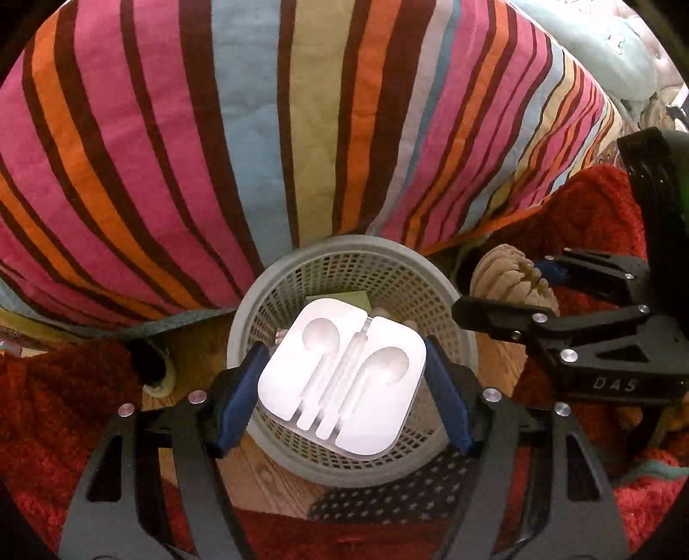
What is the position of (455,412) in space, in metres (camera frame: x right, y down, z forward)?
(0.035, 0.041, 0.070)

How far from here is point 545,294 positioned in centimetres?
13.1

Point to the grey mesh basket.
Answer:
[259,301]

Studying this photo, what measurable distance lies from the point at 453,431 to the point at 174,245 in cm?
19.0

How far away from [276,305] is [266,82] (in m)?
0.204

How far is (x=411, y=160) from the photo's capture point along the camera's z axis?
7.26 inches

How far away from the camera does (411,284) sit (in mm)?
285

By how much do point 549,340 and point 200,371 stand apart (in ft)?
1.456

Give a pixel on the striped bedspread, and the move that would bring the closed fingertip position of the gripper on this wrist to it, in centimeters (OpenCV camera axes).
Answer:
(216,130), offset (-6.4, -11.0, -2.4)

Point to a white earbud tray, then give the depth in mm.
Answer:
(344, 374), 92 mm

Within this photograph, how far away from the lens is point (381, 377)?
9.3 centimetres

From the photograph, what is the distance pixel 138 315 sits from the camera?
20.3cm

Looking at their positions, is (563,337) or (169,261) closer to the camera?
(563,337)

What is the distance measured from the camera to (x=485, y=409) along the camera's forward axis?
0.064 metres

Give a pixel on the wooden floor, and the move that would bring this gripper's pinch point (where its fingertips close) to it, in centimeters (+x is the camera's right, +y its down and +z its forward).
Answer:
(259, 478), offset (-14.0, 29.1, 19.7)

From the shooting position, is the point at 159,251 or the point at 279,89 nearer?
the point at 279,89

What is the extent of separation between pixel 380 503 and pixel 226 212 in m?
0.289

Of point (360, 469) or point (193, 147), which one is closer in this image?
point (193, 147)

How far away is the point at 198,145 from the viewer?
10.8 centimetres

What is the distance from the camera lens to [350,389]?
0.089 m

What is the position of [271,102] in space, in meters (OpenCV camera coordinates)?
(-0.037, -0.089, 0.107)
